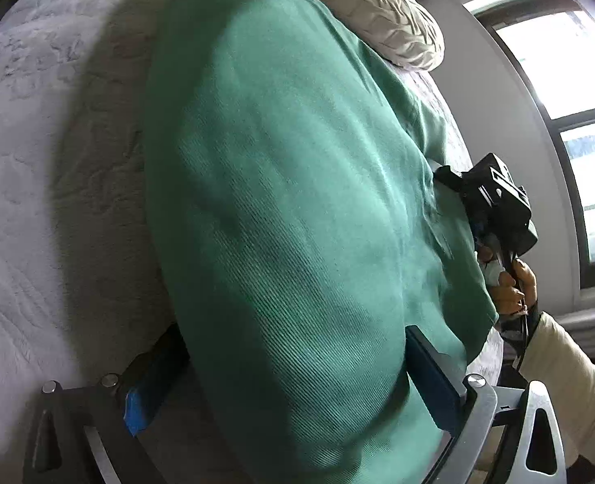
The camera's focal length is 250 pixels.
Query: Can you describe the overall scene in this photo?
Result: A large piece of green fabric lies across a pale, bed-like surface, with the dark jaws of a gripper at the bottom of the view. On the right, a hand holds another black device near the fabric's edge. A cream pleated cushion and a bright window are visible toward the top.
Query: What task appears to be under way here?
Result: Someone seems to be handling a green cloth with hand-held grippers, perhaps to fold or spread it.
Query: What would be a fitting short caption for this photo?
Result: Gripper handling fabric on a bed
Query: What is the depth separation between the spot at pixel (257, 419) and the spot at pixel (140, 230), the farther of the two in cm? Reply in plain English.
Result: It's 2.4 cm deeper.
